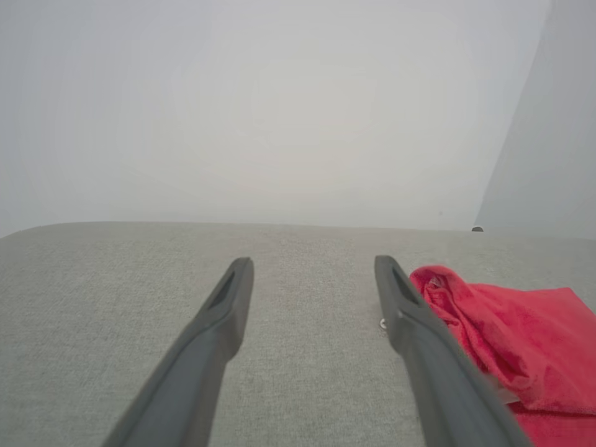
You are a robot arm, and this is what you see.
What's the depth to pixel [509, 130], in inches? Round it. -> 25
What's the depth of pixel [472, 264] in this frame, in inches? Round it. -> 15
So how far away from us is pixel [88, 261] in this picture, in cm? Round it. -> 38
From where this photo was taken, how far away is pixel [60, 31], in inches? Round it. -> 20
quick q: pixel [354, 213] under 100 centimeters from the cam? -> Yes.
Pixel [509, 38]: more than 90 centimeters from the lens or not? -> No.
